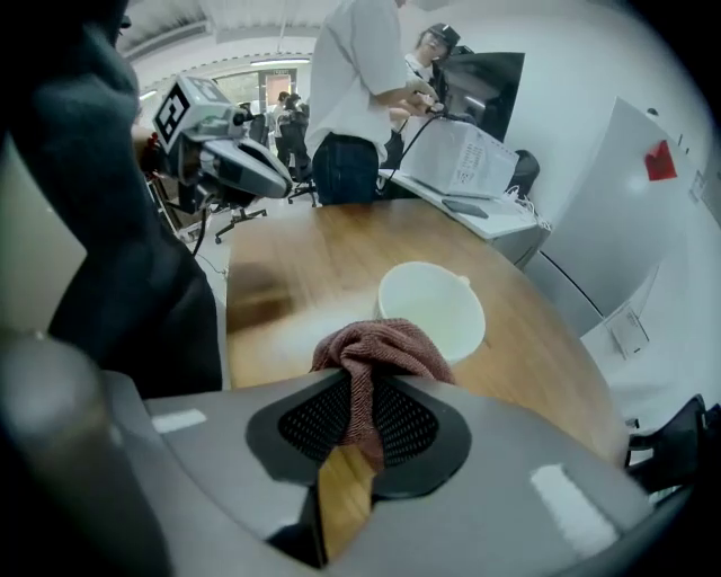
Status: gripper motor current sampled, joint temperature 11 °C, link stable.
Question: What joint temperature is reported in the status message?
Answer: 11 °C

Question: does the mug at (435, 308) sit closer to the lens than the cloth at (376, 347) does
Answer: no

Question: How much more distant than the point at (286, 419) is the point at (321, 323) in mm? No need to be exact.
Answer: 157 millimeters

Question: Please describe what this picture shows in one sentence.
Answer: A wide-angle view from a gripper shows a reddish-brown cloth between its jaws beside a white cup, with several people and office furniture in the background.

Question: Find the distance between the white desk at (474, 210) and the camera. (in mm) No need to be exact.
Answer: 481 millimeters

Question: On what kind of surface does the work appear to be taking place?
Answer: The work appears to be taking place on a brown wooden table.

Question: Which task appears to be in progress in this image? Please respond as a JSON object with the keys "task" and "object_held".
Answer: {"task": "handling a cloth with a gripper at a table", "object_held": "reddish-brown cloth"}

